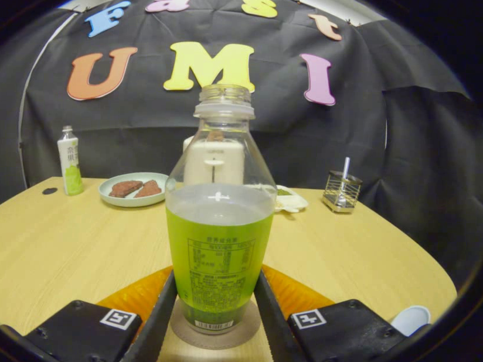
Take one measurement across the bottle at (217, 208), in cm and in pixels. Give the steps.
Real span: about 5.4 cm
Edge pixels: (166, 208), (273, 208)
Span in the image = 273 - 166 = 107 px
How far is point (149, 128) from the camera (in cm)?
56.1
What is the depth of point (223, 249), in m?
0.09
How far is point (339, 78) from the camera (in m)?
0.52
